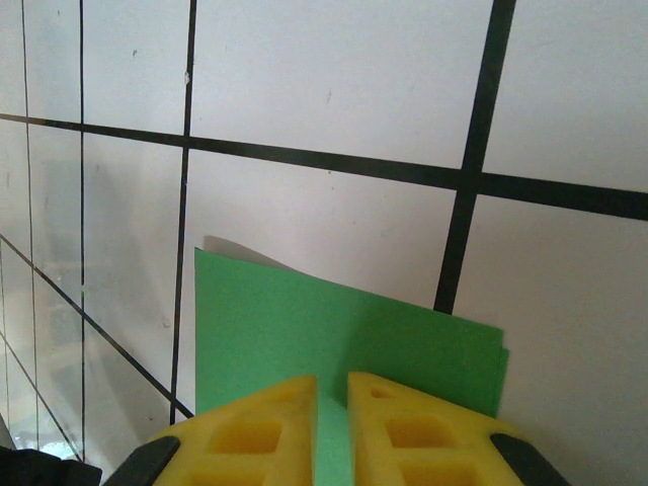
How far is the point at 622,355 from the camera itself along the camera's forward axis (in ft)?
0.20

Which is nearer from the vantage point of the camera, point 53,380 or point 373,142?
point 373,142

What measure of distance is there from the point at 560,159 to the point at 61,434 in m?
0.33

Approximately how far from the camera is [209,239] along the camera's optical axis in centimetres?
13.3

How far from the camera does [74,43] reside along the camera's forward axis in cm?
19.7

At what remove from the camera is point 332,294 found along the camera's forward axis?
0.323 feet

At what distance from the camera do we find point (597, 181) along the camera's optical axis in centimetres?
6.1

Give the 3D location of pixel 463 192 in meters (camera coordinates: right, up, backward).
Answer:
(0.026, 0.010, -0.075)

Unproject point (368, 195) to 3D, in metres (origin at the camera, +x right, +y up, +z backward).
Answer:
(0.010, 0.011, -0.090)

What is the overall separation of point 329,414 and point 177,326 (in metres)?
0.08

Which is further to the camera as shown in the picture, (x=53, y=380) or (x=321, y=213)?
(x=53, y=380)

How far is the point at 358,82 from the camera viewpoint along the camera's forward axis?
3.48 inches

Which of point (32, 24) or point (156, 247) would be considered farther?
point (32, 24)

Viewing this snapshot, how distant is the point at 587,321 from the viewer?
64mm

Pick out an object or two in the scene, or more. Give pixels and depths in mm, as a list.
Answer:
- paper [304, 324]: 106 mm

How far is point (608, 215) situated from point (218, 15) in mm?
115

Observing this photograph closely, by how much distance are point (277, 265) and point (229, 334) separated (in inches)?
1.34

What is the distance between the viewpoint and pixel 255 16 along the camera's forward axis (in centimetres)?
10.9
